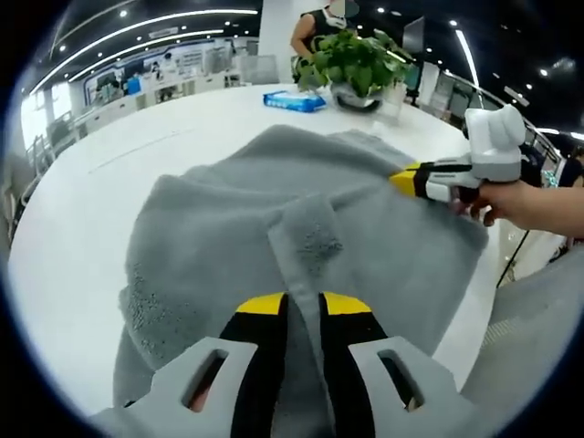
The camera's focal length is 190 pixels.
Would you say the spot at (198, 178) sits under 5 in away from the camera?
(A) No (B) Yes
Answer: A
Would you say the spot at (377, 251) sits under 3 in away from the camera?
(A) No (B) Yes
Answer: A
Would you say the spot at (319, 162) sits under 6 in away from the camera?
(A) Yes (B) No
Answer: B
